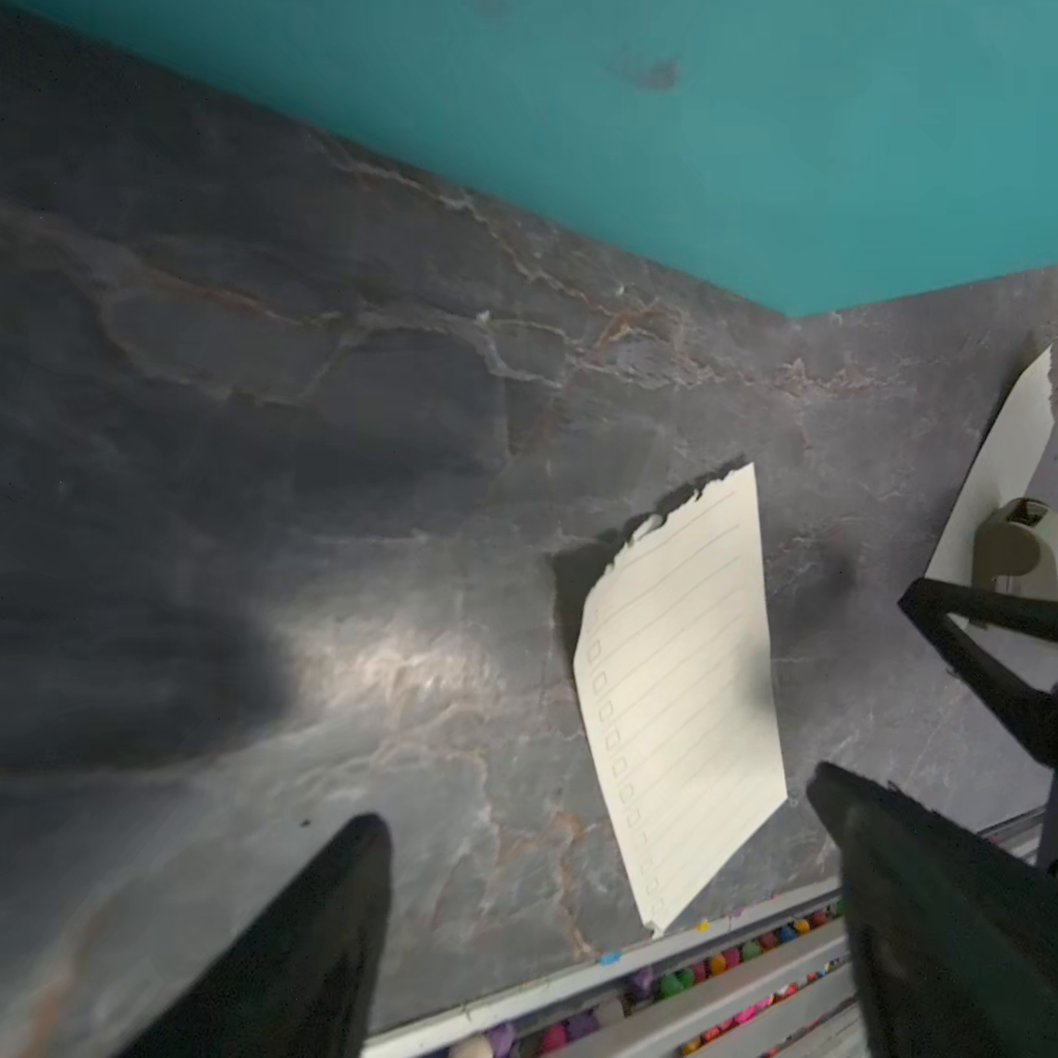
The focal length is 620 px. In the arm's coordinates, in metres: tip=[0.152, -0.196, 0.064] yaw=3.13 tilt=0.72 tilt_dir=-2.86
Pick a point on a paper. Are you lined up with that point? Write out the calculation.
Paper: pixel (675, 632)
Spot straight below the gripper: (447, 697)
Error right in the image ≈ 0.067 m
Error up in the image ≈ -0.007 m (measured in the arm's xy plane; from this camera angle, the point appears above the landing spot)
Image right, in the arm's axes = (cos(yaw), sin(yaw)) = (cos(3.13), sin(3.13)) = (-1.000, 0.012)
Image up, in the arm's axes = (-sin(yaw), cos(yaw)) = (-0.012, -1.000)
Move = error right × image right + error up × image up = 0.067 × (-1.000, 0.012) + (-0.007) × (-0.012, -1.000) = (-0.067, 0.008) m
Goal = tip + move = (0.152, -0.196) + (-0.067, 0.008) = (0.085, -0.188) m
Length of the move = √((-0.067)² + 0.008²) = 0.067 m
Lined up (within 0.02 m)? 0.067 ≥ 0.02, so no
